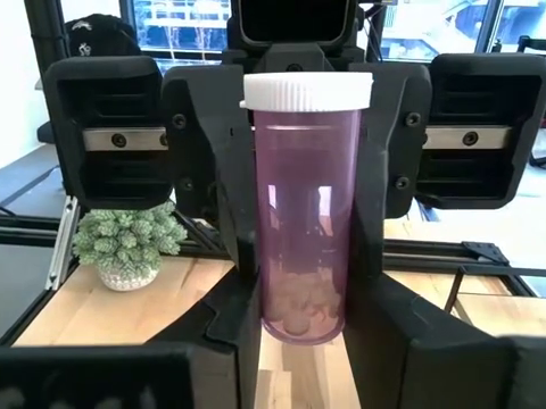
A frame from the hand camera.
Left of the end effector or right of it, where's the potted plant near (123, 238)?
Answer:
left
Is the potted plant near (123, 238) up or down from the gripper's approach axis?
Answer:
down
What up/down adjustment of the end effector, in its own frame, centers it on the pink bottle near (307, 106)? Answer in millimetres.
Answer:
48 up
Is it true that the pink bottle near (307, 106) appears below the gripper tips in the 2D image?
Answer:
no
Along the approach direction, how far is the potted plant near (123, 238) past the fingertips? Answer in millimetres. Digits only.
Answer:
361
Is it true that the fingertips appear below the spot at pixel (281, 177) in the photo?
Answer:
yes
